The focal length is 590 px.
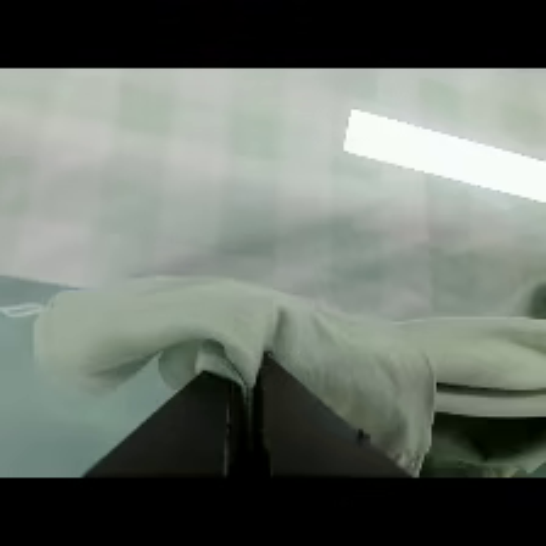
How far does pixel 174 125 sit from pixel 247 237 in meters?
0.095

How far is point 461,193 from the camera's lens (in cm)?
46.0

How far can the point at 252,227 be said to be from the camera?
0.391 metres

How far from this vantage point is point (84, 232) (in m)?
0.355

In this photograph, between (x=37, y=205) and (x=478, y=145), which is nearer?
(x=37, y=205)

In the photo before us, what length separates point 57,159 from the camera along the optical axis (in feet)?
1.208

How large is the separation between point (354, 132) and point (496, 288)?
0.159 meters

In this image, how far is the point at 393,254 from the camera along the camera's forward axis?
1.370 feet

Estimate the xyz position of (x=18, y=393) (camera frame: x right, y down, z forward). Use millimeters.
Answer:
(-125, 59, 311)

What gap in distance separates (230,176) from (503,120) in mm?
264

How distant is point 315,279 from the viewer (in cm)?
39.1

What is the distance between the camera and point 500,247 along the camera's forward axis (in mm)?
451

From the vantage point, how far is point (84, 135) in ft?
1.248

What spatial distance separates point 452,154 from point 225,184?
19.8cm

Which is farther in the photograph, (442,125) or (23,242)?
(442,125)

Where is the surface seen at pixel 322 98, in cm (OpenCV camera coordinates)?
(5.4, -14.3, 45.5)

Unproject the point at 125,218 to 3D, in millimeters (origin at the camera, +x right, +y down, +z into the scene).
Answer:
(-80, -40, 366)

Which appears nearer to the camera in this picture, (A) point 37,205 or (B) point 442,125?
(A) point 37,205

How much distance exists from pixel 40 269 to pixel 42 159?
0.245 ft

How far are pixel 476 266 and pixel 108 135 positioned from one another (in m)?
0.280

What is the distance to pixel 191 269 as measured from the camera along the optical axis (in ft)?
1.202
